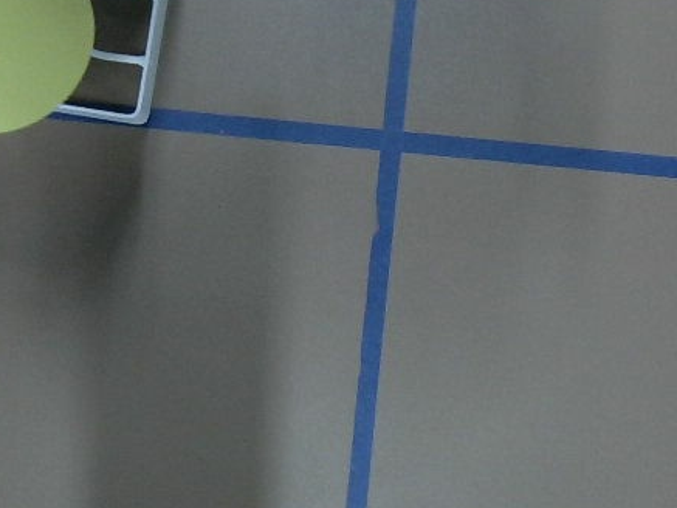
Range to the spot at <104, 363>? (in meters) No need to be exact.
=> 0.35 m.
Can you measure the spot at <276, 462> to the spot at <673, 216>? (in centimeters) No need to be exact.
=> 22 cm.
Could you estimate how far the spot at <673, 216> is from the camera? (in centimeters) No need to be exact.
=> 34 cm.
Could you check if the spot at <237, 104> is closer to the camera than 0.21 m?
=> No.
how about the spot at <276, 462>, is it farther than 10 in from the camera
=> Yes.
